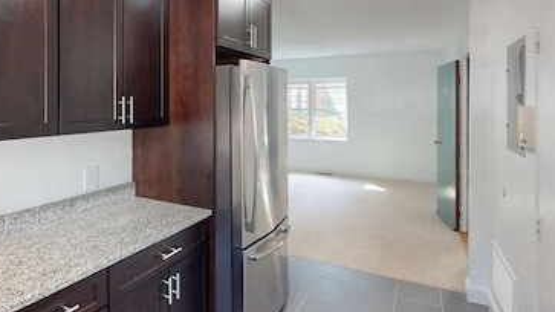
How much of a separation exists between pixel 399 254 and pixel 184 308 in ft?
9.04

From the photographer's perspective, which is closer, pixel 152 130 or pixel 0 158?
pixel 0 158

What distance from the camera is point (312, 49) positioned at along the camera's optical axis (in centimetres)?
746

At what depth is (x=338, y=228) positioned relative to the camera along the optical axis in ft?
16.4

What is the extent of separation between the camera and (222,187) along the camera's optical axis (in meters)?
2.24

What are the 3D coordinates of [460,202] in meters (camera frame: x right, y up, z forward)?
(2.19, -0.57, 5.04)

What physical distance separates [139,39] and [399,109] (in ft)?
22.6

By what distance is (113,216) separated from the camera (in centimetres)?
208

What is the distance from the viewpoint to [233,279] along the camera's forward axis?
2.27 metres

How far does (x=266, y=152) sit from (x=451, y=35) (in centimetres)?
500

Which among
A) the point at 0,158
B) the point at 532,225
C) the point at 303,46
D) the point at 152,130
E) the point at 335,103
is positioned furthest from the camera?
the point at 335,103

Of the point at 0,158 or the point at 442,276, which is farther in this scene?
the point at 442,276

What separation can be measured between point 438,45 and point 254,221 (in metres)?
6.26

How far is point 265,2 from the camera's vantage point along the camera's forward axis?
2.99 meters

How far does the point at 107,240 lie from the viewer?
170 cm

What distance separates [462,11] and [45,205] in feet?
15.4

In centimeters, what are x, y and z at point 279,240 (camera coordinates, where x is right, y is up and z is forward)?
(-1, -59, 265)

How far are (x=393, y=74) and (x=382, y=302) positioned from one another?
5962mm

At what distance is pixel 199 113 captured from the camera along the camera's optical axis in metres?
2.27

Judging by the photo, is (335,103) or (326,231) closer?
(326,231)

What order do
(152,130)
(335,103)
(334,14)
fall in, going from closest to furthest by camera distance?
(152,130)
(334,14)
(335,103)

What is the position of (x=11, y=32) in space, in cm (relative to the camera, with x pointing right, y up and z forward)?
(-107, 49, 136)

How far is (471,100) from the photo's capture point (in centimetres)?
322
